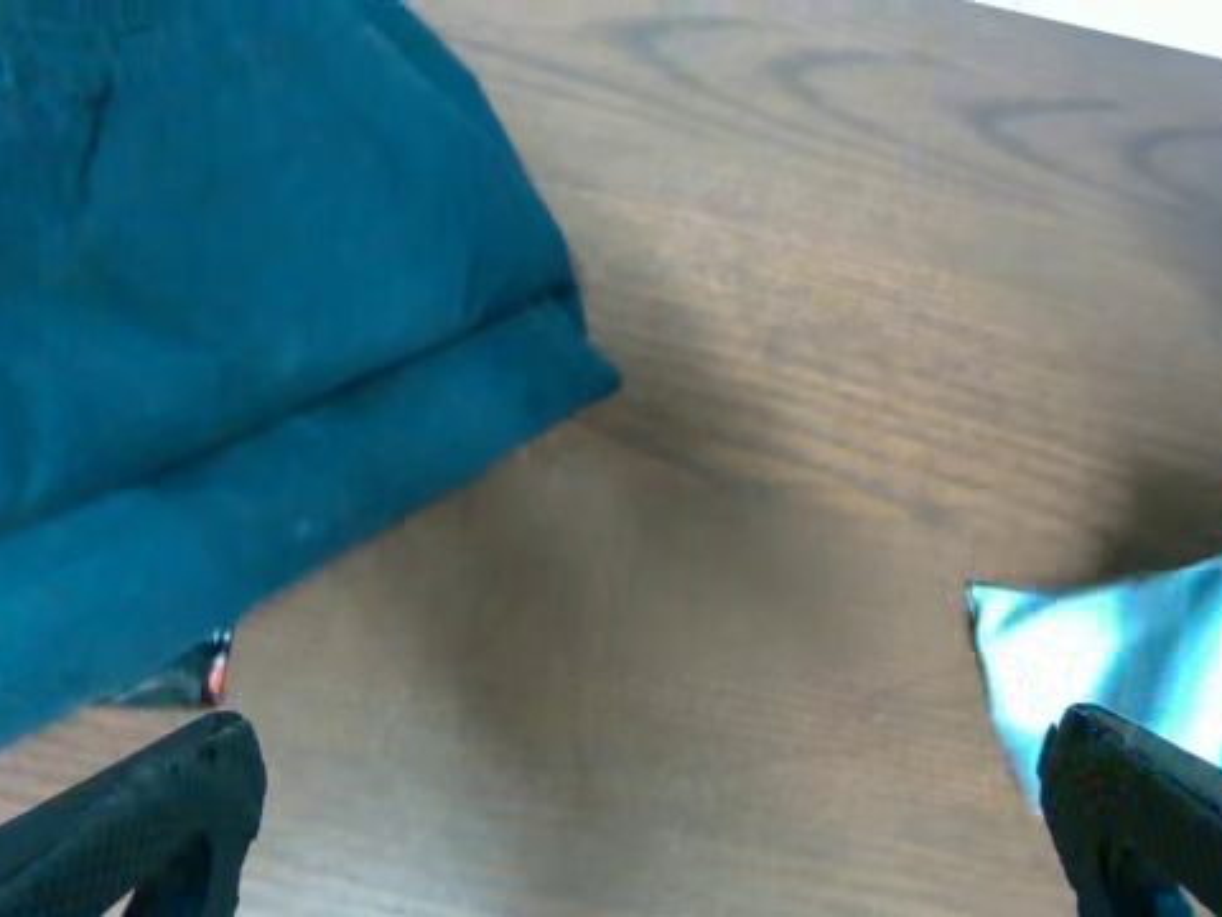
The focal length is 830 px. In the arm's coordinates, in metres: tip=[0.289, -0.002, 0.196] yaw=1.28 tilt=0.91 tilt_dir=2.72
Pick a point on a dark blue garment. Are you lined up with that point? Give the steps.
Dark blue garment: pixel (210, 329)
Spot straight below the gripper: (551, 820)
Gap right in the picture ≈ -0.103 m
Gap up in the picture ≈ 0.114 m
Picture right, in the arm's axes = (cos(yaw), sin(yaw)) = (cos(1.28), sin(1.28)) = (0.287, 0.958)
Picture up, in the arm's axes = (-sin(yaw), cos(yaw)) = (-0.958, 0.287)
Move = gap right × picture right + gap up × picture up = -0.103 × (0.287, 0.958) + 0.114 × (-0.958, 0.287) = (-0.139, -0.066) m
New position = tip + move = (0.289, -0.002) + (-0.139, -0.066) = (0.150, -0.068) m
Distance to move = √((-0.139)² + (-0.066)²) = 0.154 m
Lined up (within 0.02 m)? 0.154 ≥ 0.02, so no
